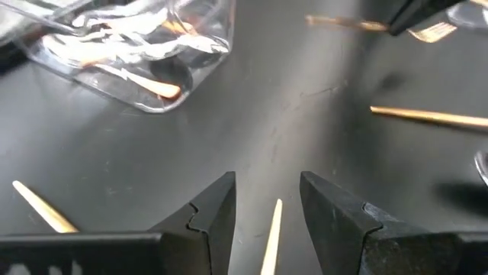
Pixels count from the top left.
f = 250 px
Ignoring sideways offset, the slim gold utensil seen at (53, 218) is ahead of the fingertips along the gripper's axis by 5 cm.
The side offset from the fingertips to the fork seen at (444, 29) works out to 26 cm right.
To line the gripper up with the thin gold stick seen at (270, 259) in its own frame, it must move 8 cm down.
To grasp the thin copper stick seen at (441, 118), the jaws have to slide right.
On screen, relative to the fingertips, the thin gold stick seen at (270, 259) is lower.
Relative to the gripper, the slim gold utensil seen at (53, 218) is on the left.
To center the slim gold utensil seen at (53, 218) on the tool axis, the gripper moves 15 cm left and 6 cm down.
